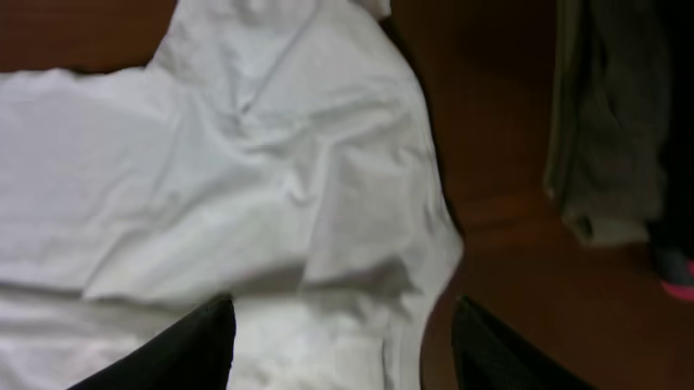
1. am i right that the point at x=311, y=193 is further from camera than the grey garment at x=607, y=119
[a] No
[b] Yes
b
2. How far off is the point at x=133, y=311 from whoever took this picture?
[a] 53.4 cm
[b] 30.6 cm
b
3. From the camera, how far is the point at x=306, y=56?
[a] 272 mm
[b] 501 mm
a
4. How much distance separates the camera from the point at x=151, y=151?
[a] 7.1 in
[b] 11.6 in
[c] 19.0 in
b
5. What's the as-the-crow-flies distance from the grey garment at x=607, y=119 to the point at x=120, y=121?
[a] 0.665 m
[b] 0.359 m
b
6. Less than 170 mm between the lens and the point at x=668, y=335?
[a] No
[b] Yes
a
